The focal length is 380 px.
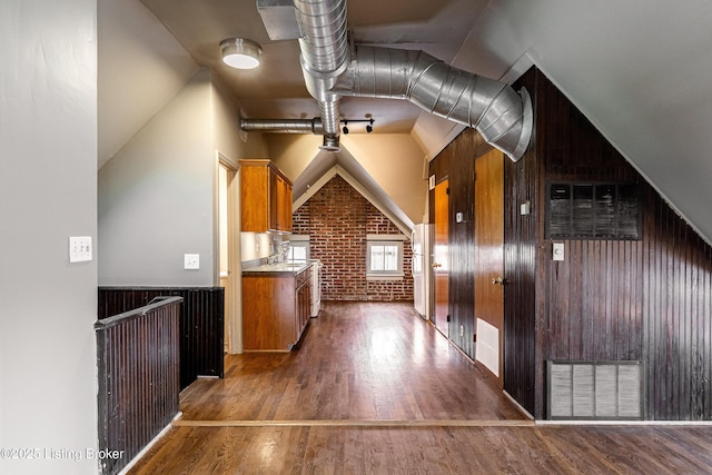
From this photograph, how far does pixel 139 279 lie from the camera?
3.37m

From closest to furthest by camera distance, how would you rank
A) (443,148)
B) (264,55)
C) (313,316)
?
(264,55) < (443,148) < (313,316)

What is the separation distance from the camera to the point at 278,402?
9.60ft

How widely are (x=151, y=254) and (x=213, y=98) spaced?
1.51 m

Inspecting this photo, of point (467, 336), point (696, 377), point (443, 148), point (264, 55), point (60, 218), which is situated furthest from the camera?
point (443, 148)

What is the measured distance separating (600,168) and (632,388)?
1.54 m

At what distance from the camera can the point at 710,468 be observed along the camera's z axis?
6.93ft

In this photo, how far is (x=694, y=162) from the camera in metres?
2.27

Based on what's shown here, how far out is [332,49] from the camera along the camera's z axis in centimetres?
228

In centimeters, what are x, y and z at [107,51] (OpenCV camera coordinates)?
(-164, -122, 252)

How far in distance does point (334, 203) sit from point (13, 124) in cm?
663

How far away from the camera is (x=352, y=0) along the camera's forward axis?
2.52 metres

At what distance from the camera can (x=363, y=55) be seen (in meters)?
2.70

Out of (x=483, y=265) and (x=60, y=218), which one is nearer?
(x=60, y=218)

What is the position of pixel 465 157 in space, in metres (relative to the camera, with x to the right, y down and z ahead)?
(1.19, -0.87, 4.16)

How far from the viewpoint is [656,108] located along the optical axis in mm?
2186

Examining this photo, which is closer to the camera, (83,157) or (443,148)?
(83,157)

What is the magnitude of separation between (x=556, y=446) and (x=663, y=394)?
0.99 m

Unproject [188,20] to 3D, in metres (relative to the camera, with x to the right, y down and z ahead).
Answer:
(-1.19, -1.55, 2.73)

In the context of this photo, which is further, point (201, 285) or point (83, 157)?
point (201, 285)

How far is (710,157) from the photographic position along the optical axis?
2.18 meters

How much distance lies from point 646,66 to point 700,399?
2.30 m

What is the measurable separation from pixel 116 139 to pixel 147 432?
2.35 m
